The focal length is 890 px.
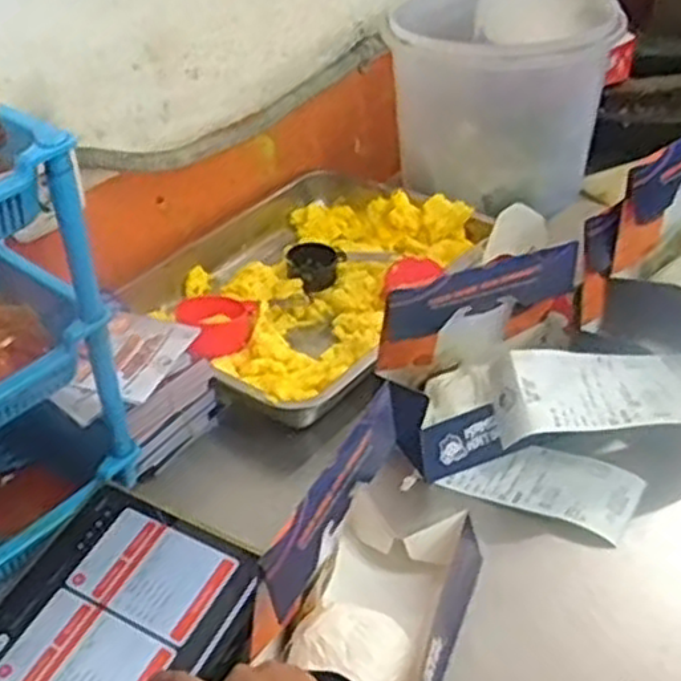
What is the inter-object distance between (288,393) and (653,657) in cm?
35.3

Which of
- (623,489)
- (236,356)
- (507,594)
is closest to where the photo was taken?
(507,594)

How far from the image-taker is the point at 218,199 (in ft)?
3.367

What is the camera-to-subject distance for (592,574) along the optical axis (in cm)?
66.4

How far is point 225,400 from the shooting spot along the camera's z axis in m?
0.831

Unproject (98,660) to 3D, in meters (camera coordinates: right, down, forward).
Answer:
(-0.162, 0.214, 0.583)

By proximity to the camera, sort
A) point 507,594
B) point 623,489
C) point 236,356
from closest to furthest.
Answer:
1. point 507,594
2. point 623,489
3. point 236,356

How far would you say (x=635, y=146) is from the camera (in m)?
1.197

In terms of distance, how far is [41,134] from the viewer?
55.7 centimetres

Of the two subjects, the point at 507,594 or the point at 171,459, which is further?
the point at 171,459

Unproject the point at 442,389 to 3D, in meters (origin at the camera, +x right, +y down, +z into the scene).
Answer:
(0.088, 0.043, 0.788)

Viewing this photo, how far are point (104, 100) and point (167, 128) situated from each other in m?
0.088

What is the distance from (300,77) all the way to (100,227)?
0.314m

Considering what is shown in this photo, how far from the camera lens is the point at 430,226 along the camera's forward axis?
100.3cm

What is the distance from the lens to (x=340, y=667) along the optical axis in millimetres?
566

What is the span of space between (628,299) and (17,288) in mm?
531

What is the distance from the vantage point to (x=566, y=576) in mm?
662

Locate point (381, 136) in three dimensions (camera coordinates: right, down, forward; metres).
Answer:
(0.051, -0.266, 1.167)

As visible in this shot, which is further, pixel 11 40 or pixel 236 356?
pixel 236 356

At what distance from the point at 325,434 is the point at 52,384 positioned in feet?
0.886

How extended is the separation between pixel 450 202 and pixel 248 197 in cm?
23.9

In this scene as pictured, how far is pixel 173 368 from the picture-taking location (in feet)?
2.450

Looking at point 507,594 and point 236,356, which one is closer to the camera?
point 507,594
